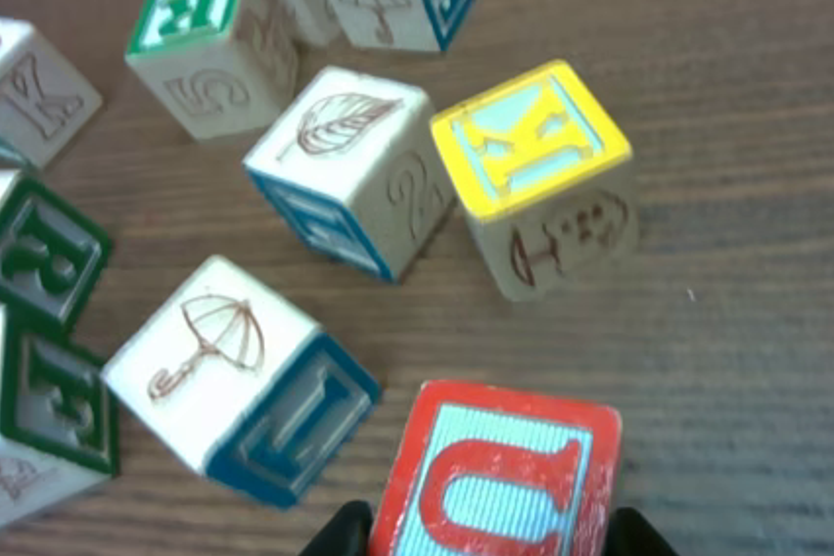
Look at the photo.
What's the z-distance of the red block @ (490, 521) from the camera? Reply in plain English. Estimated at 83 millimetres.
What's the z-distance of the blue block @ (294, 429) from the camera? Reply in plain English. Estimated at 112 millimetres.
What's the z-distance of the cube @ (247, 388) from the camera? Reply in plain English. Estimated at 102 millimetres.
How wide is the cube @ (247, 388) from the gripper's point of view? Reply in plain English. I'd estimate 41 millimetres.
